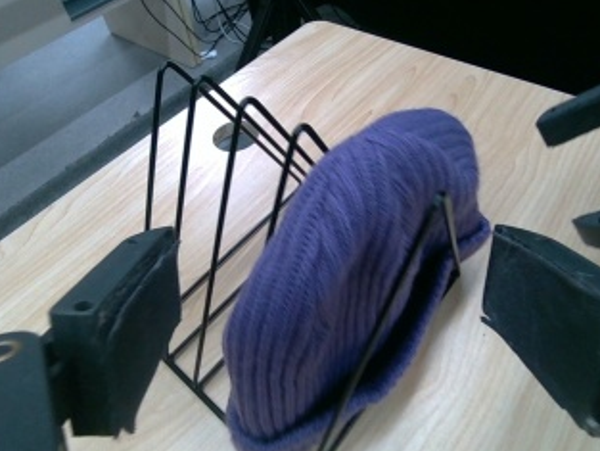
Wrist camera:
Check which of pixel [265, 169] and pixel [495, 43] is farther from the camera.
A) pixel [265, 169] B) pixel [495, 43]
B
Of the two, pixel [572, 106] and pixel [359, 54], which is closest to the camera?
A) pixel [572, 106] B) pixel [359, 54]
A
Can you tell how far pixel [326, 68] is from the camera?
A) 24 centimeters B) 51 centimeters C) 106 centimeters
B
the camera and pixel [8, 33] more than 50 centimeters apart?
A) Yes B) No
A
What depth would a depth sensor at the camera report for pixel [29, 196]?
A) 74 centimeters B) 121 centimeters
B
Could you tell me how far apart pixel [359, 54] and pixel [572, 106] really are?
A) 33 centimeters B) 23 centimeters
A
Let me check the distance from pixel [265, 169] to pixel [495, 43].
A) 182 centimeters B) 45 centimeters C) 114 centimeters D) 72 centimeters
C
